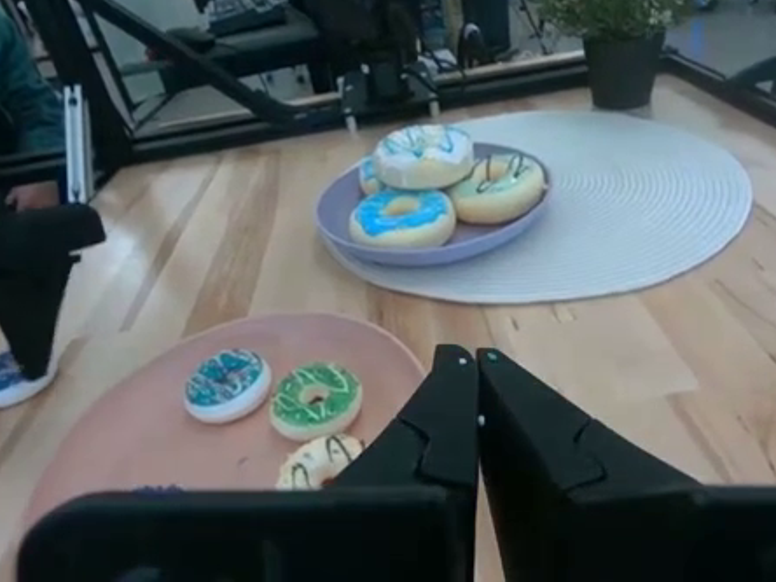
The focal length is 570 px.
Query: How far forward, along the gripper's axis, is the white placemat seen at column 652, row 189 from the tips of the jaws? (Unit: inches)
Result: 15 inches.
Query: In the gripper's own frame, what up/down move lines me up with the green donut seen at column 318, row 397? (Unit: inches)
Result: Down 4 inches.
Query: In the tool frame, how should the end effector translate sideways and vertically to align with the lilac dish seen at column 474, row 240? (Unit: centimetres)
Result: Right 3 centimetres / down 6 centimetres.
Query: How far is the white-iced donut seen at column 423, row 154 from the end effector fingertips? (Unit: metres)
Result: 0.35 metres.
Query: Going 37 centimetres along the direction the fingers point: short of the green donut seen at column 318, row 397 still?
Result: No.
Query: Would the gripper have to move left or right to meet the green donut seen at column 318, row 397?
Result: Left.
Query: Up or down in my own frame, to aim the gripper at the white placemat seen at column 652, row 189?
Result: Down.
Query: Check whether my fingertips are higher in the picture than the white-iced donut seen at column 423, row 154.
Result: No.
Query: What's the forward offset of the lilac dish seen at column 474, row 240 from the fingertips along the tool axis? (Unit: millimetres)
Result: 290 millimetres.
